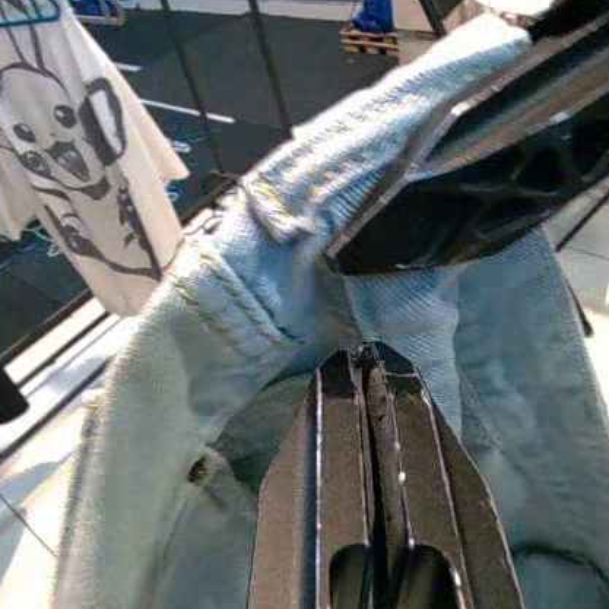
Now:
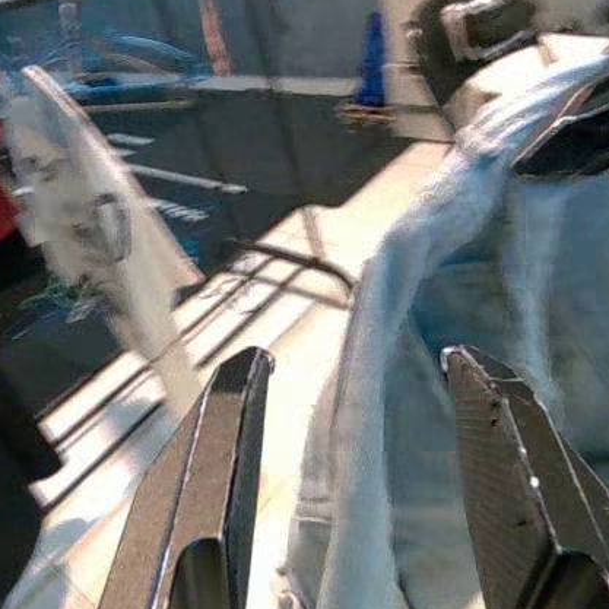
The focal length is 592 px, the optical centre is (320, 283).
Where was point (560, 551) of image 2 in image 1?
on the gripper
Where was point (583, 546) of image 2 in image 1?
on the gripper
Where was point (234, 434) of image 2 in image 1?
on the gripper
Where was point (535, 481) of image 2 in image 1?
on the gripper
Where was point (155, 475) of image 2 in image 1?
on the gripper
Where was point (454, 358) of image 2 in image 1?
on the gripper
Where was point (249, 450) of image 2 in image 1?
on the gripper
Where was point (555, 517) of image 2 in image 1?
on the gripper
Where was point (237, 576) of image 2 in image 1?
on the gripper
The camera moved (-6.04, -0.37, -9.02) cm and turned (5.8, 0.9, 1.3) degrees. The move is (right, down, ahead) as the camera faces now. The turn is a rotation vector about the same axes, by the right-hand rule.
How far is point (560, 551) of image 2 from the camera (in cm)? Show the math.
In image 1: it moves with the camera, so can't triangulate
Estimated depth ≈ 6.7 cm
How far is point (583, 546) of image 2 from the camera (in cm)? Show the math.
In image 1: it moves with the camera, so can't triangulate
Estimated depth ≈ 6.7 cm
